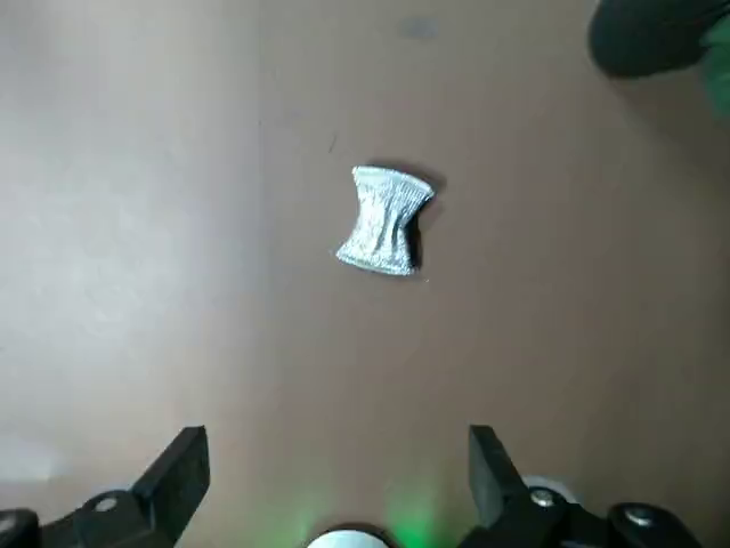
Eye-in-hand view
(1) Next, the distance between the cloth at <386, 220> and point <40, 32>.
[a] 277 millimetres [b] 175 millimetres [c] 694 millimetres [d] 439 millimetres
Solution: [d] 439 millimetres
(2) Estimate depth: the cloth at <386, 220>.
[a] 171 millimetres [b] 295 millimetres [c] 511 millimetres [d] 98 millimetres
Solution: [c] 511 millimetres
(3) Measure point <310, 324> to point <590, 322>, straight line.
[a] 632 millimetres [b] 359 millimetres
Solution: [b] 359 millimetres
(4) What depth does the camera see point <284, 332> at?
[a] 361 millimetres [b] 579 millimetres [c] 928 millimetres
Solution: [b] 579 millimetres
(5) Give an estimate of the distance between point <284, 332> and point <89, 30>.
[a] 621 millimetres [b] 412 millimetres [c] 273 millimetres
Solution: [b] 412 millimetres
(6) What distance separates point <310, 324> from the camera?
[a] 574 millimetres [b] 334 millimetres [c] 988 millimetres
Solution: [a] 574 millimetres
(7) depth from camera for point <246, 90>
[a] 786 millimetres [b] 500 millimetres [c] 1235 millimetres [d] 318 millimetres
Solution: [b] 500 millimetres
